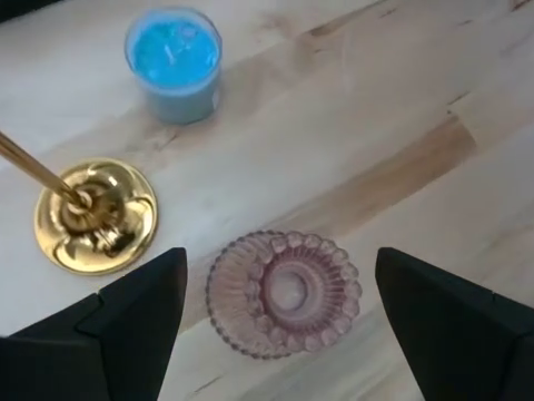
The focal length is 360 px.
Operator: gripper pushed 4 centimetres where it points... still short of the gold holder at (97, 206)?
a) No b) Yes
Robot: b
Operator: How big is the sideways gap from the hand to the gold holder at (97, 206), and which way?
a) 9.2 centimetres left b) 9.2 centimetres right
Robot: a
